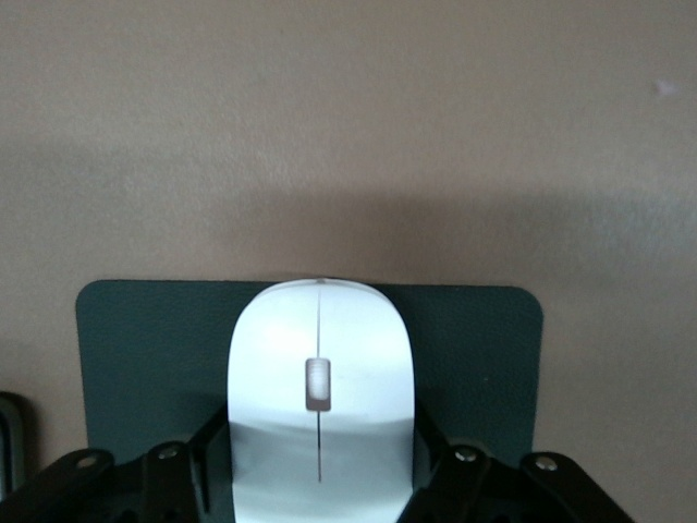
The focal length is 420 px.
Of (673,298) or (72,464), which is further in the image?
(673,298)

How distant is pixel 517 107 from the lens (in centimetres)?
13.7

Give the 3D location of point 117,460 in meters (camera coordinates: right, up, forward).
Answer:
(-0.088, -0.073, 0.156)

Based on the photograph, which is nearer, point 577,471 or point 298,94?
point 577,471

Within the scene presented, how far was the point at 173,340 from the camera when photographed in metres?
0.15

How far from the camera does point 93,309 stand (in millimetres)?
149

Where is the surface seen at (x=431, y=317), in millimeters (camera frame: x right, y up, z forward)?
(28, -18, 146)

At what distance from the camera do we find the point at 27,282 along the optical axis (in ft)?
0.49

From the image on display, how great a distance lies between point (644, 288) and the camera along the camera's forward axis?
0.471ft

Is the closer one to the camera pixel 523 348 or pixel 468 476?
pixel 468 476

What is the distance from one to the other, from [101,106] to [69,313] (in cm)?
7.4

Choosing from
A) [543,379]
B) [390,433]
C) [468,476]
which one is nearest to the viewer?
[468,476]

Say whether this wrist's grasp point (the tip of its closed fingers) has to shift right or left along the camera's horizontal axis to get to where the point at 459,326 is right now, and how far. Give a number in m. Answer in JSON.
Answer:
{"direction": "right", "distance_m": 0.047}

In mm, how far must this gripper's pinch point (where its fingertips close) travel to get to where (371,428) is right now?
43

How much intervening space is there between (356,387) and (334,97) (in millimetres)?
92

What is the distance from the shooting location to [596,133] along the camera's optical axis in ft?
0.45

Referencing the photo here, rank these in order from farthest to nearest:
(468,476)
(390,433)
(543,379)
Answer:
(543,379), (390,433), (468,476)

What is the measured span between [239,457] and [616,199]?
147mm

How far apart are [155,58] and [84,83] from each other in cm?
2.6

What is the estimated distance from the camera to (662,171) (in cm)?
13.8

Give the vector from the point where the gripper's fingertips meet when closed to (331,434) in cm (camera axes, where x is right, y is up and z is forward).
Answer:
(0.4, 1.2, -3.8)

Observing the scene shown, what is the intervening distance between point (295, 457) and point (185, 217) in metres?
0.09

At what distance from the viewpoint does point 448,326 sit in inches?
5.76

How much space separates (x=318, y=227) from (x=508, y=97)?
75 mm

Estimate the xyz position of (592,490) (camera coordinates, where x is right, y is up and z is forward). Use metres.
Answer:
(0.057, -0.053, 0.099)

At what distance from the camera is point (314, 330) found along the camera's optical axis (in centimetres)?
12.5
